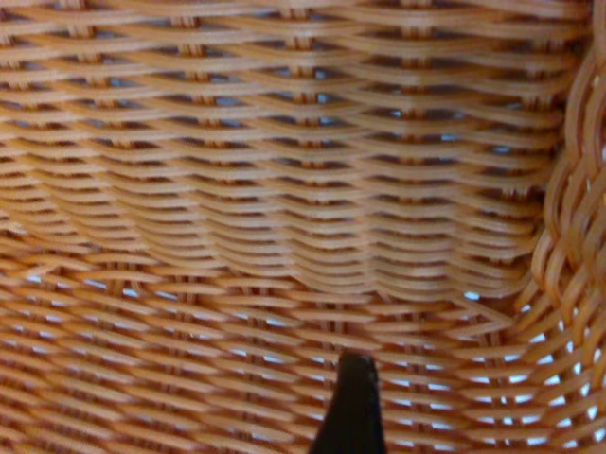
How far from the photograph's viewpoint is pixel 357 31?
5.40 inches

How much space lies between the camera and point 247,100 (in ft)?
0.52

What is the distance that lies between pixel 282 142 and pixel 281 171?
11 millimetres

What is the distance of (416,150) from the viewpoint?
154 millimetres

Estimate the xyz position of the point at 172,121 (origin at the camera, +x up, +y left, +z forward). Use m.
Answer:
(0.033, 0.037, 0.171)

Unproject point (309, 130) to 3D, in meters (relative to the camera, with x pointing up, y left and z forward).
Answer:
(0.028, -0.003, 0.159)

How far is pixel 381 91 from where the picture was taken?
14.5 cm

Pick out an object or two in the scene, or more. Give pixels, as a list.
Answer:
- tan weave [283, 189]

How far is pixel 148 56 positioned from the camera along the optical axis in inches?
6.20

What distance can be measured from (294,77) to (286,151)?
2.4 centimetres

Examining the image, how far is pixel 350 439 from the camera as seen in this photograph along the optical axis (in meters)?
0.09

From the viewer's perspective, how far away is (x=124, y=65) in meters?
0.16

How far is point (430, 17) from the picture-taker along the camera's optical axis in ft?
0.43

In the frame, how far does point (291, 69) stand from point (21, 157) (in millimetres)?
108
